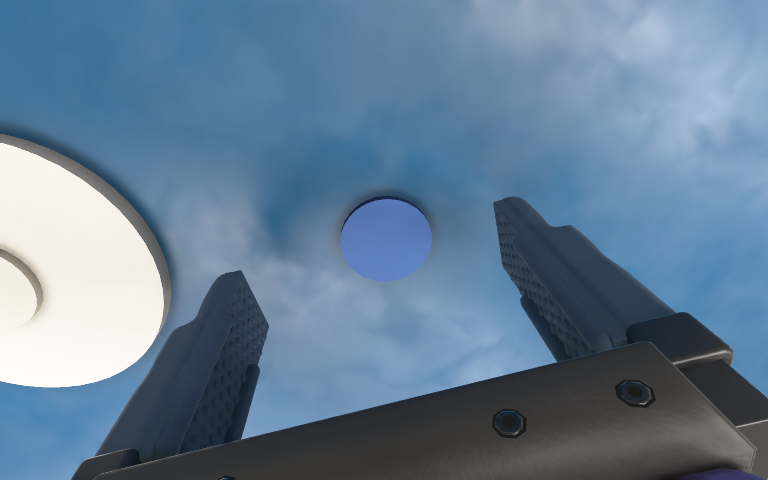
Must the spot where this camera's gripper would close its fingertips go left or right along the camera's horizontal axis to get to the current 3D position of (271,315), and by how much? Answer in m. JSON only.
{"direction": "left", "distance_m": 0.050}

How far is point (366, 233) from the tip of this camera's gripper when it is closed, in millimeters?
24

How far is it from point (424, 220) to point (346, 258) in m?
0.038

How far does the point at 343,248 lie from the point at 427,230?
0.122 ft

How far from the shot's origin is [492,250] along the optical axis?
185 mm

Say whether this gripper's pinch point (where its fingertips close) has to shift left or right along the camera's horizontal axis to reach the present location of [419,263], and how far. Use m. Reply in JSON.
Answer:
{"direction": "right", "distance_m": 0.020}

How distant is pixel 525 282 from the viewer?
12.8 centimetres

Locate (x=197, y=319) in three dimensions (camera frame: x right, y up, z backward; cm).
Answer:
(-5.7, -2.4, -12.3)

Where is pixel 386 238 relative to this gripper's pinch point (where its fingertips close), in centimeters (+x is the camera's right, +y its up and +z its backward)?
(0.5, 1.1, -2.1)

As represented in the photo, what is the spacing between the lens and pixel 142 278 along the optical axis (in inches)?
6.71

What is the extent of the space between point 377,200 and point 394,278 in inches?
1.53

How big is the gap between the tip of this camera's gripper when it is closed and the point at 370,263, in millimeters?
26

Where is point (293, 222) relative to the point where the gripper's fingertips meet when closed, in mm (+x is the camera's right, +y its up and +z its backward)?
(-35, 18, -19)

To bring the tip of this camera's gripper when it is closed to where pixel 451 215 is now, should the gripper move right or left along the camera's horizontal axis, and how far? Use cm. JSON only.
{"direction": "right", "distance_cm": 3.3}

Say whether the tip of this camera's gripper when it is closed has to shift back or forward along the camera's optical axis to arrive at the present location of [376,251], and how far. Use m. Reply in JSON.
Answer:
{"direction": "forward", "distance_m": 0.024}

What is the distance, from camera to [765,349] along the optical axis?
22.6 centimetres

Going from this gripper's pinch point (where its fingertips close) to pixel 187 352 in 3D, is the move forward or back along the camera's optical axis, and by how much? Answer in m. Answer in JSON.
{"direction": "back", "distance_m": 0.043}

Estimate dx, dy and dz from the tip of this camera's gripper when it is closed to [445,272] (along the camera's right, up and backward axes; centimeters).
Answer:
(3.2, -0.5, -3.6)

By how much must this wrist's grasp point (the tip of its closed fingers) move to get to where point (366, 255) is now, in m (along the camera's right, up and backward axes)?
(-0.004, 0.003, -0.024)

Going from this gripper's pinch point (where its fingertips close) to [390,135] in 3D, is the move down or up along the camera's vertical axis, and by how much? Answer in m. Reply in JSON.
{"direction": "up", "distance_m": 0.052}
